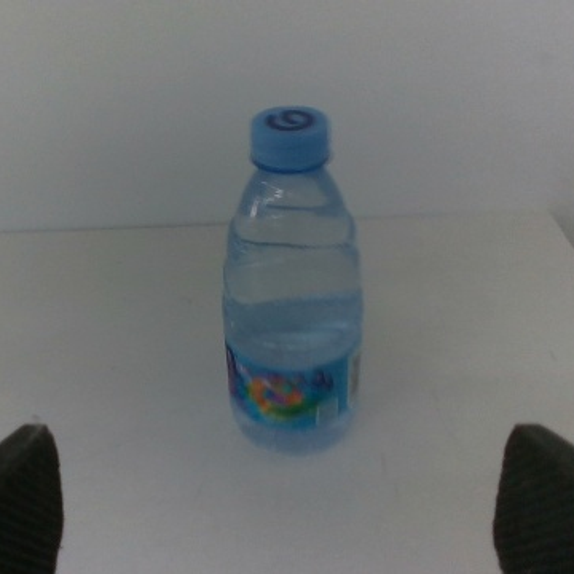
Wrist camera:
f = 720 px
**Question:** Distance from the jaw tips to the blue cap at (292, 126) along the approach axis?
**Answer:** 19.8 cm in the pointing direction.

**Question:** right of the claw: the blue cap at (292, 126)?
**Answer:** Yes

